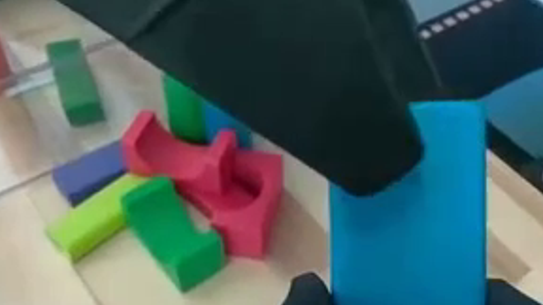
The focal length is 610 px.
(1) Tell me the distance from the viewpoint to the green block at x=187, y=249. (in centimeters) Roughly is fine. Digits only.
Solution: 33
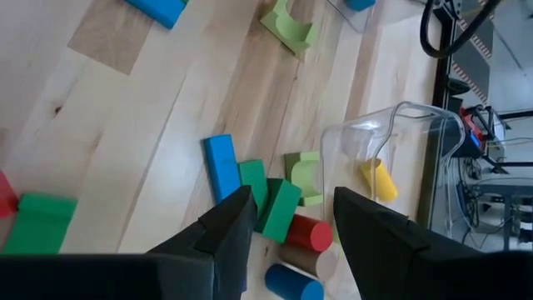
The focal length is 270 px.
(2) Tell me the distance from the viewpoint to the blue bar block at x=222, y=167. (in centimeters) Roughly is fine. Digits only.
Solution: 26
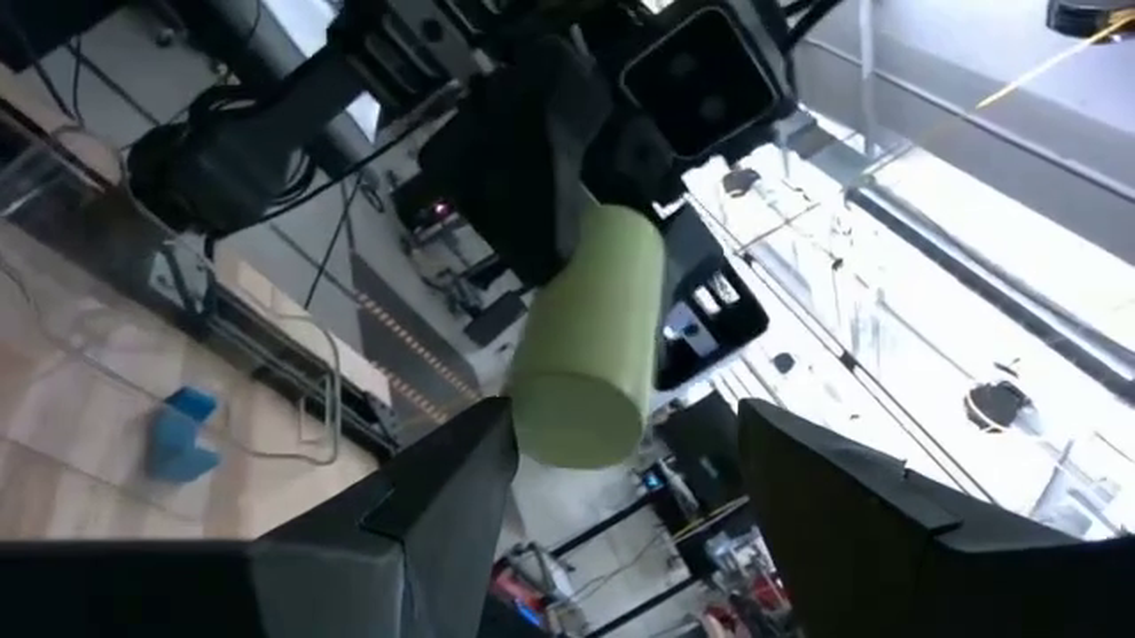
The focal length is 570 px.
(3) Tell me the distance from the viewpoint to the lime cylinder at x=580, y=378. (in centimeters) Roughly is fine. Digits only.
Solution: 11
